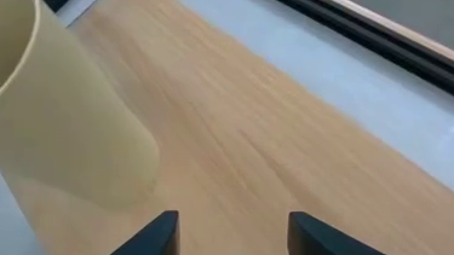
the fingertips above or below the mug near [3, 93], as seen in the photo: below
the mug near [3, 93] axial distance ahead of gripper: 0.043 metres
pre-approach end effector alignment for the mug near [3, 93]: left: 0.083 metres and up: 0.029 metres
